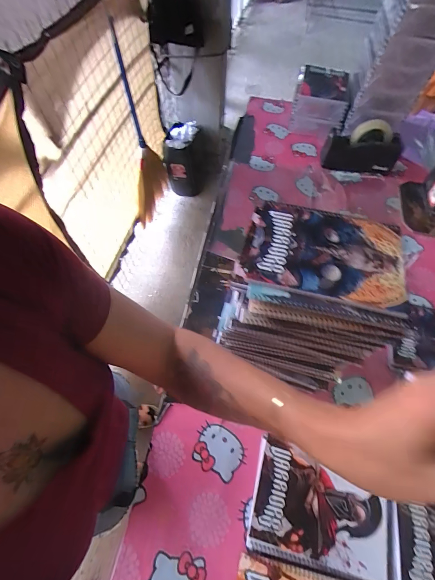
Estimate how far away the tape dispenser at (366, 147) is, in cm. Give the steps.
Opposite edges: (322, 148), (402, 148)
True size: about 22.5 cm
Apparent size = 402 - 322 = 80 px
Focal length: about 300 px
Depth = focal length * true size / apparent size = 300 * 22.5 / 80 = 84.4 cm
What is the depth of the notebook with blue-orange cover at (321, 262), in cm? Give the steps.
Opposite edges: (246, 237), (404, 271)
True size: about 21.7 cm
Apparent size = sqrt((404 - 246)^2 + (271 - 237)^2) = 162 px
Depth = focal length * true size / apparent size = 300 * 21.7 / 162 = 40.2 cm
